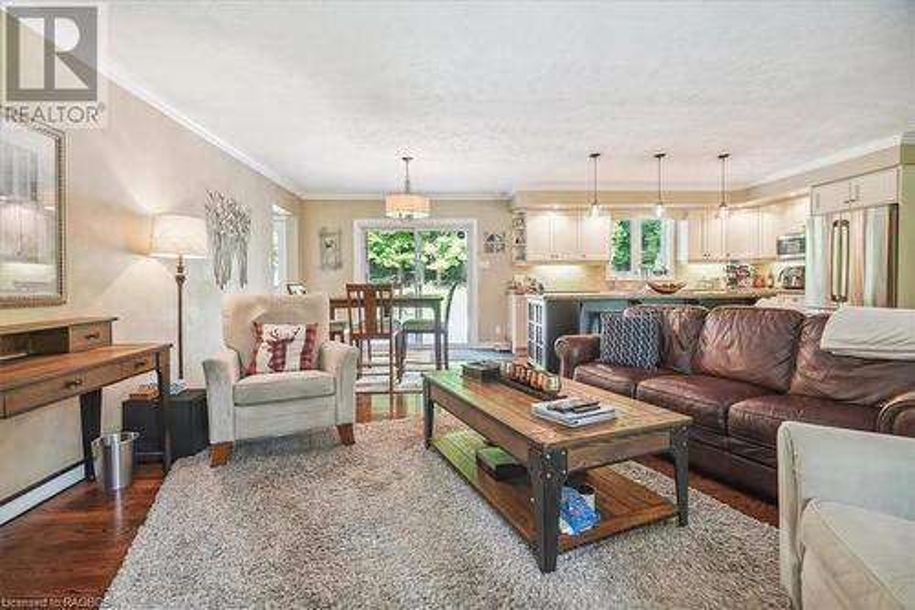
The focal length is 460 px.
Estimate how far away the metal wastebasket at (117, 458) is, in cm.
239.6
